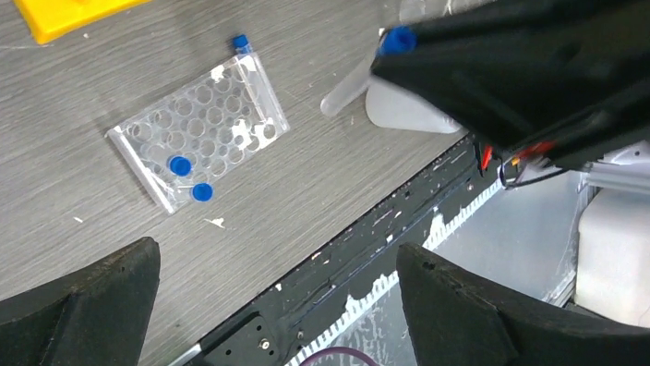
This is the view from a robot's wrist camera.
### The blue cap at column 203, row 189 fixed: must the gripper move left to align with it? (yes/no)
Yes.

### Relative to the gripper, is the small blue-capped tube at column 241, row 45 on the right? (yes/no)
No.

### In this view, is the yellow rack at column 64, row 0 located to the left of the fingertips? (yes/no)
Yes.

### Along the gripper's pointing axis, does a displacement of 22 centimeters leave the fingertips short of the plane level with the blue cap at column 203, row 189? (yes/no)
No.

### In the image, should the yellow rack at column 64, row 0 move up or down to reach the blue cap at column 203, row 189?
Down.

